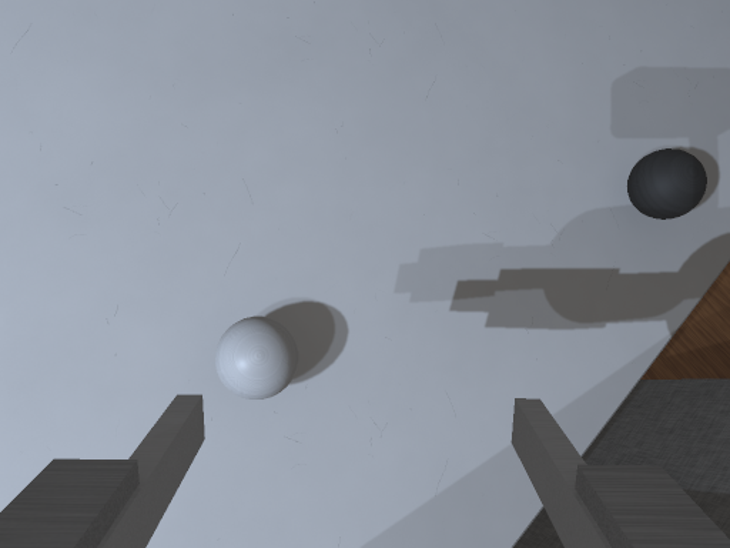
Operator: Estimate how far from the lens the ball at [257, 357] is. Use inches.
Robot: 9.6 in.
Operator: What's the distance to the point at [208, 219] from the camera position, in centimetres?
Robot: 29.1 cm.
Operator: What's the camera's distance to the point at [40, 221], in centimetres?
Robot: 27.3 cm.
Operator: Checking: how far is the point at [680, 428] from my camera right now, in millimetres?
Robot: 822 mm.
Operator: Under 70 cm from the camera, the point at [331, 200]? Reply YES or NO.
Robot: YES.
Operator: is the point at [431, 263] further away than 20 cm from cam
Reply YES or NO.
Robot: YES.
